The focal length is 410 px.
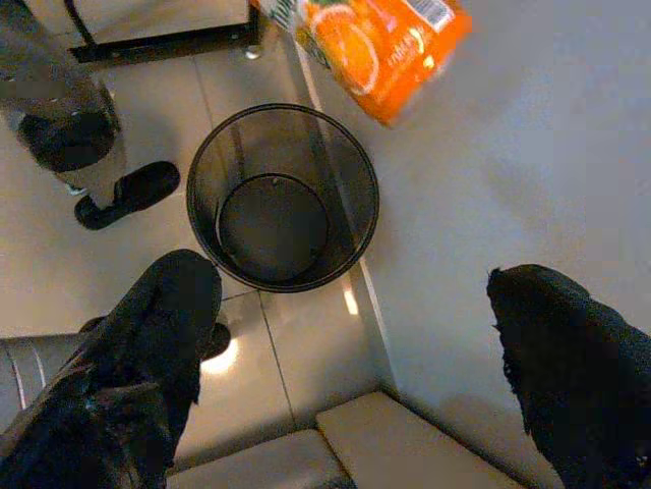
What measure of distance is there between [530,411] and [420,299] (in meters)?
0.491

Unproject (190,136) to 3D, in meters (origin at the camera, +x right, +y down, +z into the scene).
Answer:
(-0.242, -0.185, 0.736)

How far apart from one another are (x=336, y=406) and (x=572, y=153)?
58.7 centimetres

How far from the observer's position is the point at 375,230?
2.239 feet

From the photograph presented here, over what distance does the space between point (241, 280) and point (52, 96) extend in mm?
306

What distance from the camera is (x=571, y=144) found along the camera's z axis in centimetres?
26.3

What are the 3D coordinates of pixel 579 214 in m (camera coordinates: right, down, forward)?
(0.166, -0.017, 0.270)

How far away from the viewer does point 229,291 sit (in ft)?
2.402

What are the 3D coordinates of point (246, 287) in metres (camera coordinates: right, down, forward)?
(-0.142, 0.085, 0.737)

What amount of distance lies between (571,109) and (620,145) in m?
0.040

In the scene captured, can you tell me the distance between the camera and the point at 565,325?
7.6 cm

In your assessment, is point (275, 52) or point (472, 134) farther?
point (275, 52)

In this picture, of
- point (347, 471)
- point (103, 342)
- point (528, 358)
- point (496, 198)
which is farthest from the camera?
point (347, 471)

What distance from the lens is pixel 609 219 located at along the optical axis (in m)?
0.250

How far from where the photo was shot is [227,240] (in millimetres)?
714

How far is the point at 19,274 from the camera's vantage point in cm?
67.3

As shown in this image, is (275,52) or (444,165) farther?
(275,52)

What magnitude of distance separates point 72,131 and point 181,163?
357mm

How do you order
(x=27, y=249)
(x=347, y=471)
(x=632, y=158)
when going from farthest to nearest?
(x=27, y=249), (x=347, y=471), (x=632, y=158)

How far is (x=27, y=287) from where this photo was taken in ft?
2.210

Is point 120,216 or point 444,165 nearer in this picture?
point 444,165

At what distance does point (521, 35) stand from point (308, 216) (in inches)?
19.49

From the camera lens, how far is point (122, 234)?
69.7 cm
